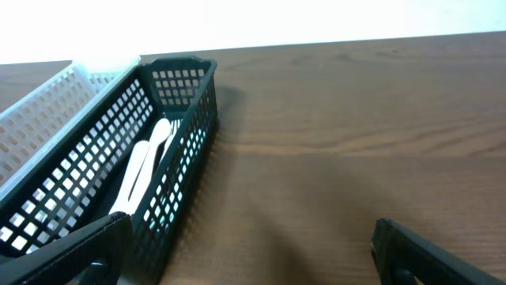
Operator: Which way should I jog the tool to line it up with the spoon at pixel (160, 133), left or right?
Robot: left
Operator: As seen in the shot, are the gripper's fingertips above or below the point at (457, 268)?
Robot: above
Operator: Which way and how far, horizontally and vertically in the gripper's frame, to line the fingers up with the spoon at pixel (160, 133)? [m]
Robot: left 0.131, then down 0.071
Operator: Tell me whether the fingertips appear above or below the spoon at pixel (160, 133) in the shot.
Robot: below
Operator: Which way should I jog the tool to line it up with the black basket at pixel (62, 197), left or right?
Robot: left
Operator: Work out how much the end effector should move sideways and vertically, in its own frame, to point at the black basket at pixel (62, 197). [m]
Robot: left 0.187, then down 0.083
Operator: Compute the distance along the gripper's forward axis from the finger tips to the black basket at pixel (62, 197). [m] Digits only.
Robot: 0.132
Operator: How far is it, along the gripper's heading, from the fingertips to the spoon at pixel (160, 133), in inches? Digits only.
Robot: 10.5
